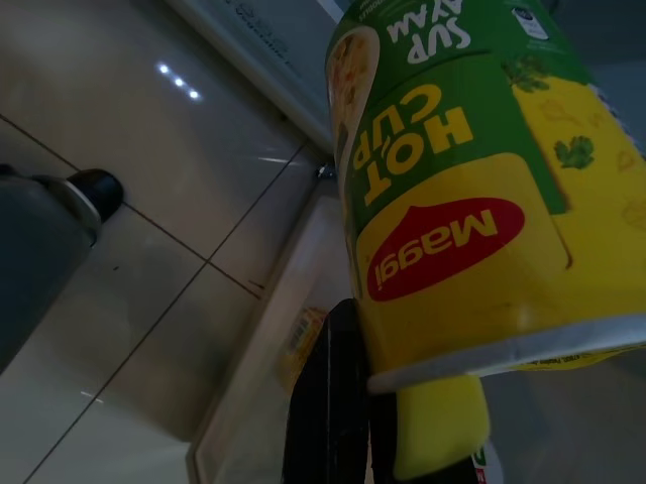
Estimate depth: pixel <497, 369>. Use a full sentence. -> The camera is separated from pixel <497, 369> by 6.4 centimeters.
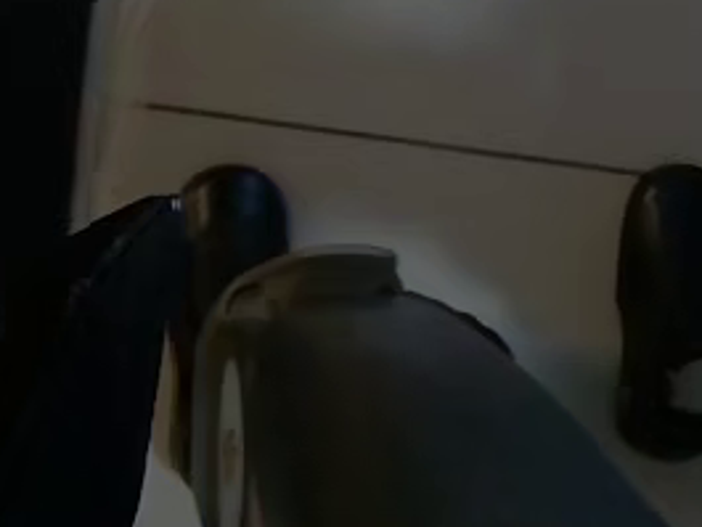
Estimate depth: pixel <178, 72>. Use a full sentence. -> The camera is separated from pixel <178, 72> by 61.2 centimeters.
